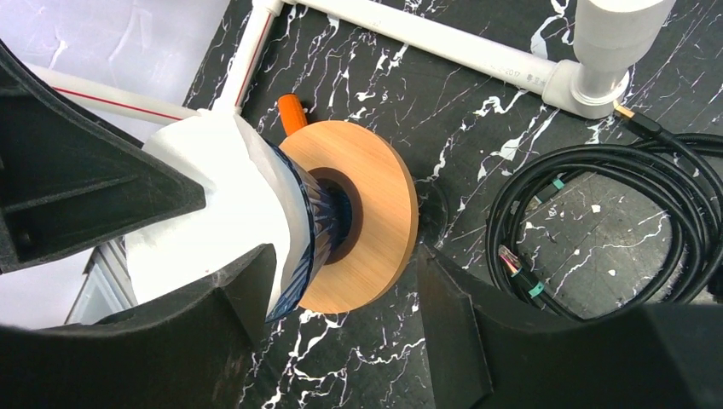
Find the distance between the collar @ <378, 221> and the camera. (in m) 0.211 m
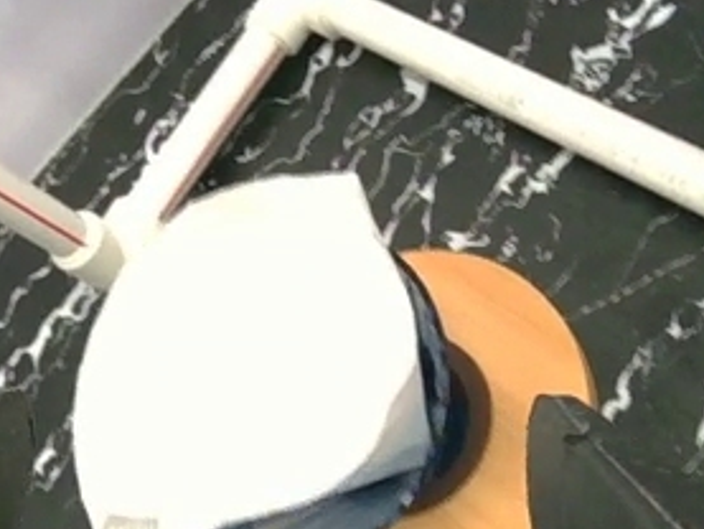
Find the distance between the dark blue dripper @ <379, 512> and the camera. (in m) 0.288 m
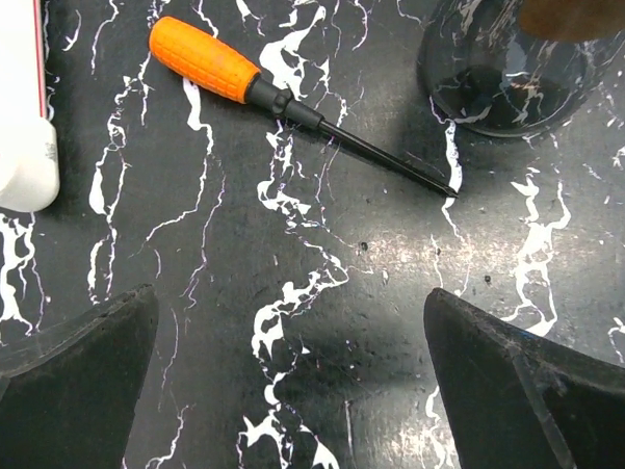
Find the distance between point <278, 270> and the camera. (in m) 0.239 m
